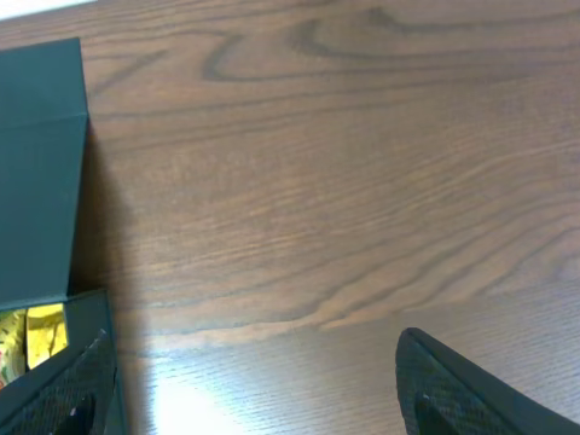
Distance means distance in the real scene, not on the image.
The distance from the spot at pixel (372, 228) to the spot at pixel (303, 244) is 6.5 cm.
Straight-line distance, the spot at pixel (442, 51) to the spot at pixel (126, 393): 43.5 cm.
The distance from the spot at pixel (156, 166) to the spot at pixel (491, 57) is 33.4 cm.
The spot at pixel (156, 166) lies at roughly 35.7 cm from the camera.
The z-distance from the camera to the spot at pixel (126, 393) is 34.2 cm.
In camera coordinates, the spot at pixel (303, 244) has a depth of 36.5 cm.
